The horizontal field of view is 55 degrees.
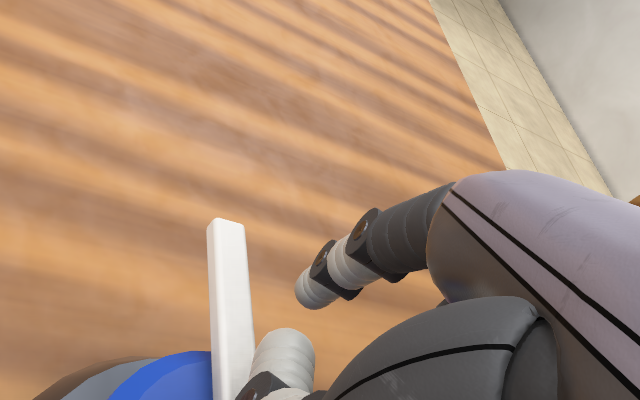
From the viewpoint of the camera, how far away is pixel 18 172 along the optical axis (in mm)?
263

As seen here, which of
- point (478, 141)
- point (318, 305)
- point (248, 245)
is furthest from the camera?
point (478, 141)

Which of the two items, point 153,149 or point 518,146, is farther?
point 518,146

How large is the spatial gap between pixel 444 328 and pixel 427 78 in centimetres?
54.0

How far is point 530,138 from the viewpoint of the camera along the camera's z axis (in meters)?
3.020

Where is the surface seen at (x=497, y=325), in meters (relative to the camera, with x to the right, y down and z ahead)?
(0.022, 0.016, 0.077)

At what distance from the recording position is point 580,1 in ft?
12.283

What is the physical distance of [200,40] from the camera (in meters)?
0.406

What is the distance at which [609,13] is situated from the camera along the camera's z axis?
3545 mm

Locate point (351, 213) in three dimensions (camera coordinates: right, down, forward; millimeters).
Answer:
(20, 9, 387)

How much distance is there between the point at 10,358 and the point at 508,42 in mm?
4000

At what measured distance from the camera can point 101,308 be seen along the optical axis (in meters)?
0.247

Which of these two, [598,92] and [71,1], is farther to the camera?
[598,92]

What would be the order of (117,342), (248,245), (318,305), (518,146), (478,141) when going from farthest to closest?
(518,146) > (478,141) > (248,245) > (117,342) > (318,305)

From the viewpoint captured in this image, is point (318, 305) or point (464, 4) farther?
point (464, 4)

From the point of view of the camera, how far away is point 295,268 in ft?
1.074

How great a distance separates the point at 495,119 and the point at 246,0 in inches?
101.86

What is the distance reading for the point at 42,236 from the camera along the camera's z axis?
0.825 feet

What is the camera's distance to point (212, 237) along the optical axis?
0.199 metres

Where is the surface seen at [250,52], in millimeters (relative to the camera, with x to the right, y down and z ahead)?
(-49, -105, 434)

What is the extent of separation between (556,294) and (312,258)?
0.268 metres

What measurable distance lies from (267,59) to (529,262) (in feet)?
1.246

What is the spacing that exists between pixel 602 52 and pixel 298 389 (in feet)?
12.646
